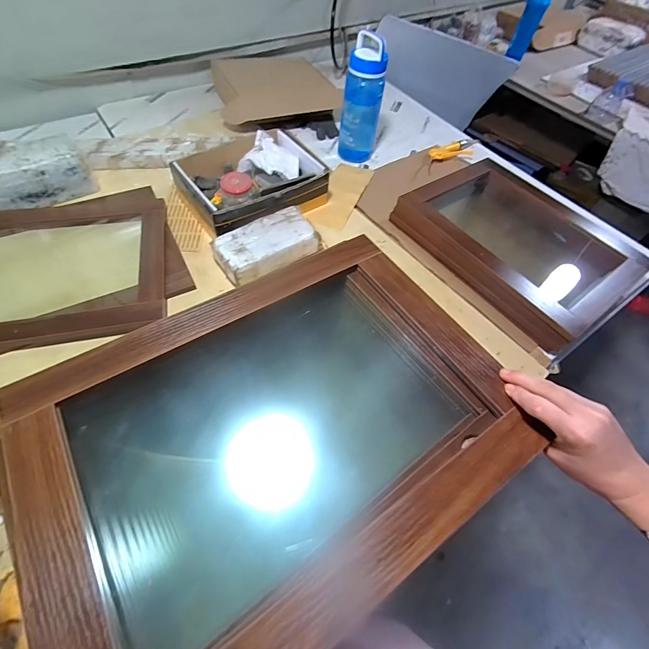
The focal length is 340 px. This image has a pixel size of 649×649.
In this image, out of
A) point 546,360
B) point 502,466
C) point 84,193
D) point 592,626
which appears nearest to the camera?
point 502,466

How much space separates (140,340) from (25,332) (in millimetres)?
355

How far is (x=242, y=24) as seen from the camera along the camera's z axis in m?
1.119

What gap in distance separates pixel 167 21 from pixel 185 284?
0.904 m

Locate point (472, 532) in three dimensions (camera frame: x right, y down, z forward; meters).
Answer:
(0.561, 0.789, 1.287)

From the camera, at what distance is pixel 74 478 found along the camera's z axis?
307 millimetres

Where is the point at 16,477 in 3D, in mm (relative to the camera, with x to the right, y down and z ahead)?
(-269, 133, 297)

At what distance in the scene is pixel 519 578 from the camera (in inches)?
48.76

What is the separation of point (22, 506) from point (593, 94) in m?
2.120

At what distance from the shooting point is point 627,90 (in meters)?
1.331

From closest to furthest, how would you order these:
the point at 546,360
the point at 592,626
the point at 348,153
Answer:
1. the point at 546,360
2. the point at 348,153
3. the point at 592,626

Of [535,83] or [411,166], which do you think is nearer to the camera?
[411,166]

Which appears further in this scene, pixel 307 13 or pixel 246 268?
pixel 307 13

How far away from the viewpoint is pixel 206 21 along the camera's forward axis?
106.6 cm

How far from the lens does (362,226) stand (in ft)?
2.761

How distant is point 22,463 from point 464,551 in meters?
1.417

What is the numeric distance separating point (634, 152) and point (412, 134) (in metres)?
0.832

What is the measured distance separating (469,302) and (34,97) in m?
1.278

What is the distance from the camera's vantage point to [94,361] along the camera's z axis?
0.365 m

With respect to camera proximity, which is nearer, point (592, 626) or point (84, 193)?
point (84, 193)

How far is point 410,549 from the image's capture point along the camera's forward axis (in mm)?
285

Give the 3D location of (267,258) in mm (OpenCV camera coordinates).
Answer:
(-116, -134, 692)

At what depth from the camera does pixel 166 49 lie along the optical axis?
105.4 centimetres
